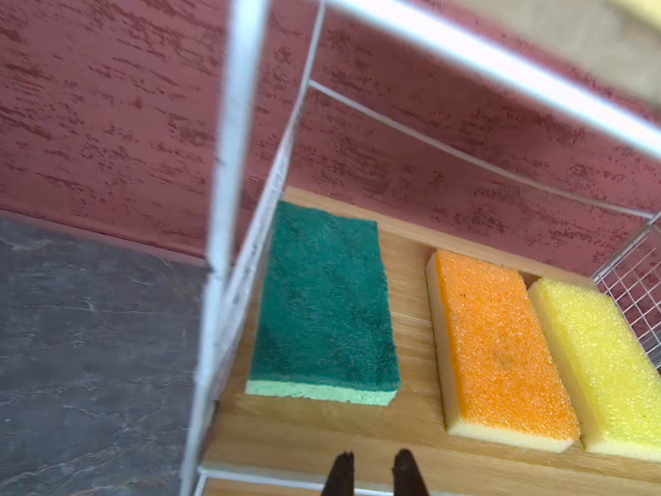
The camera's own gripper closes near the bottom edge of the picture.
### What's the distance to the green sponge at [324, 306] from the camera position? Report lengths in cm. Answer in JSON.
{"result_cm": 19.4}

### Before grasping the green sponge at [324, 306], should you move the gripper right? Answer in JSON.
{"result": false}

